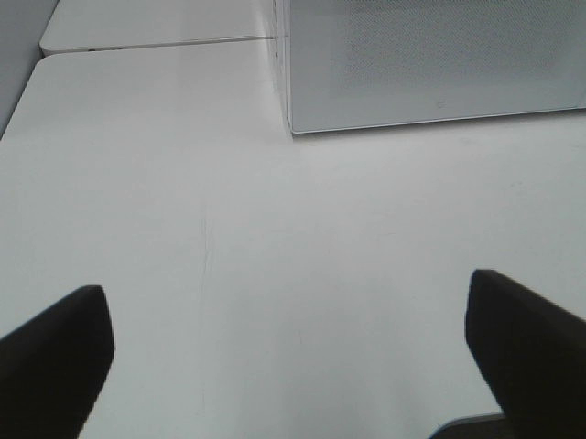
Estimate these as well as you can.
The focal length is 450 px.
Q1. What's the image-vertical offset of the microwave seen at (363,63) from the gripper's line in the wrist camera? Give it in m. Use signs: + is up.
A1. 0.038

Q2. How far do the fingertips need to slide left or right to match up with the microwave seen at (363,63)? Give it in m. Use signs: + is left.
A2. -0.079

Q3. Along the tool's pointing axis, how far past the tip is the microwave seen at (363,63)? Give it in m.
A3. 0.382

